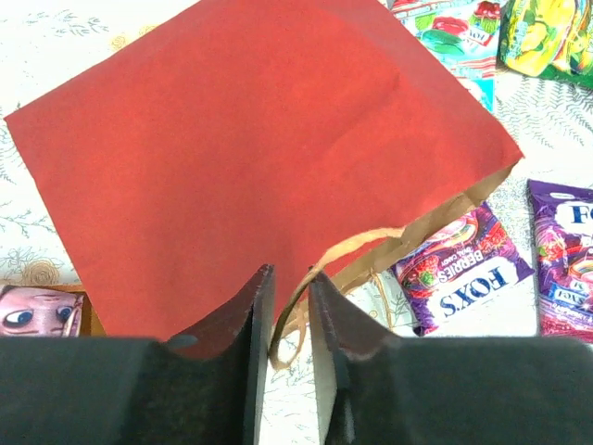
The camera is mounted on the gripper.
The left-right offset of the red bag near <241, 158> with respect to the end effector is 3 centimeters to the left.
From the fingertips, the distance to the teal pack near <454, 33> comes to 39 centimeters.
From where the picture was taken, the red bag near <241, 158> is about 24 centimeters away.
